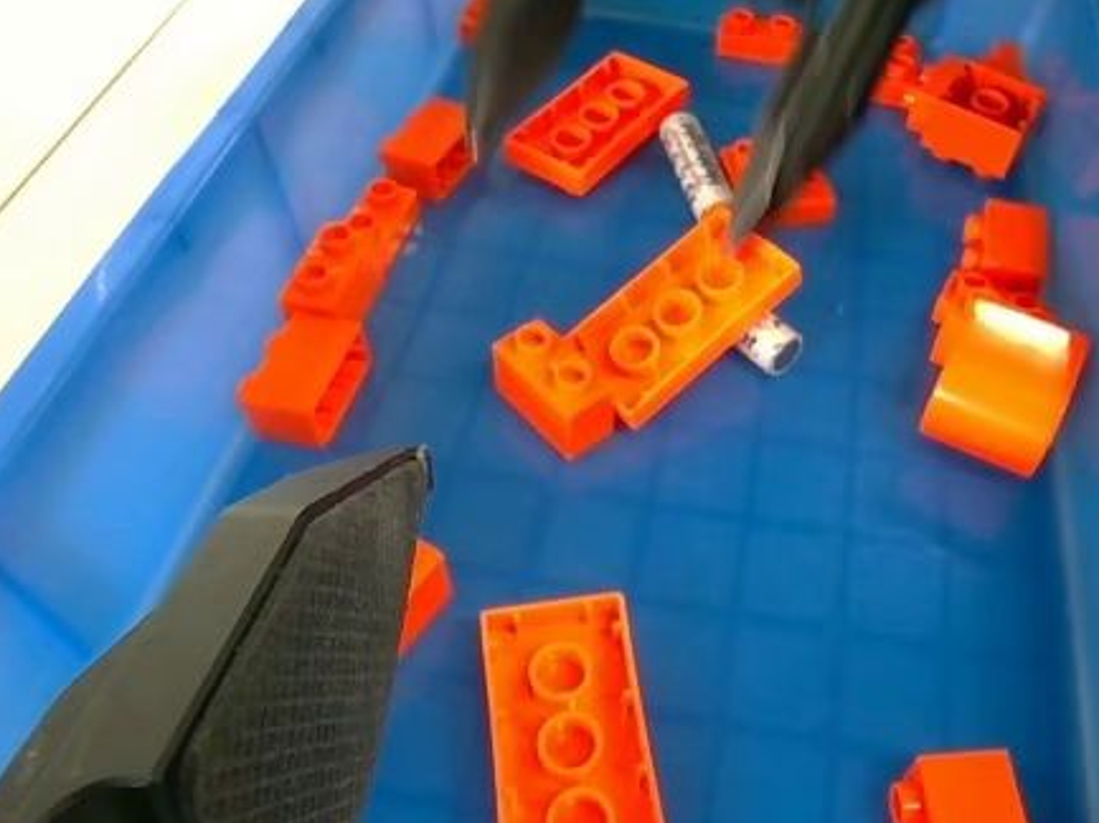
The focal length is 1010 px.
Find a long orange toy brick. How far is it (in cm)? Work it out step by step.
Pixel: (574, 776)
Edge pixels: (496, 770), (649, 745)
Apparent size = sqrt((649 - 496)**2 + (770 - 745)**2) = 155 px
True size ~ 2.9 cm
Depth = focal length * true size / apparent size = 1010 * 2.9 / 155 = 18.9 cm
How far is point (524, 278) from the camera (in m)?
0.29
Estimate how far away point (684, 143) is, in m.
0.31
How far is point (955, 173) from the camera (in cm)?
32.7
